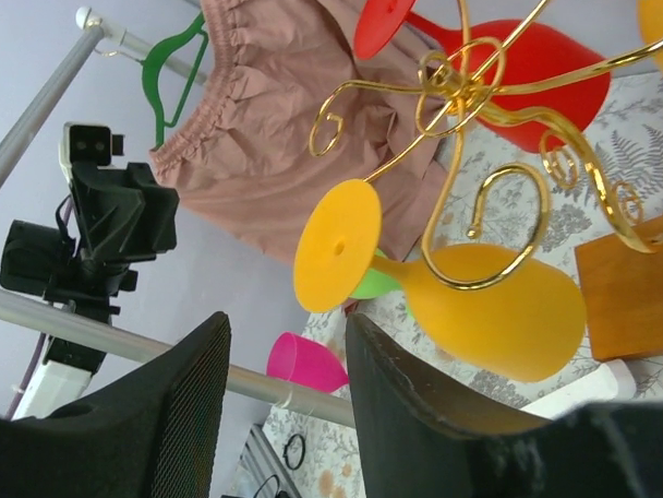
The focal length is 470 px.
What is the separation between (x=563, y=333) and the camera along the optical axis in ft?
0.968

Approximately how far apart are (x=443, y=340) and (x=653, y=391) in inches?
10.03

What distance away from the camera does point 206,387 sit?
0.101 meters

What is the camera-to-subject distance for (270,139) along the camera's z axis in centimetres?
72.3

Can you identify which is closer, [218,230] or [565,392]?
[565,392]

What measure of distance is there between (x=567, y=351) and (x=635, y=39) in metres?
0.423

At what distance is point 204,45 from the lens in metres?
0.634

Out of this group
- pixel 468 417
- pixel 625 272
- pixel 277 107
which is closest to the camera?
pixel 468 417

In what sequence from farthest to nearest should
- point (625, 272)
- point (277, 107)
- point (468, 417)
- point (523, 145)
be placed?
point (277, 107), point (625, 272), point (523, 145), point (468, 417)

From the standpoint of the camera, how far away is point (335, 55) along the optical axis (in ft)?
2.288

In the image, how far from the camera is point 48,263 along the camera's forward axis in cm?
44.8

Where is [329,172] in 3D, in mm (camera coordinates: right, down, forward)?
(-5, -129, 801)

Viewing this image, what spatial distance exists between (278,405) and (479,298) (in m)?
0.219

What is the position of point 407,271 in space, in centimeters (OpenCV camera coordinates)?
(4.4, 1.3, 28.1)

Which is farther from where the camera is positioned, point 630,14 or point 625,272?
point 630,14

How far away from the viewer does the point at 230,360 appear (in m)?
0.943

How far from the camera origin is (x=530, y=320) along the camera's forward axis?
0.287 m

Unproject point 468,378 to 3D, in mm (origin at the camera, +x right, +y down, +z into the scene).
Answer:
(165, 158, 587)

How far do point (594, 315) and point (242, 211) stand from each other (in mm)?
540

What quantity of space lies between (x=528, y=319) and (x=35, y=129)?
454 millimetres

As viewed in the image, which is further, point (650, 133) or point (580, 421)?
point (650, 133)

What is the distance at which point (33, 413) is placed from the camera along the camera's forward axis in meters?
0.483

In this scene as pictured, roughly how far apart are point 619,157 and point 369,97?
409 mm
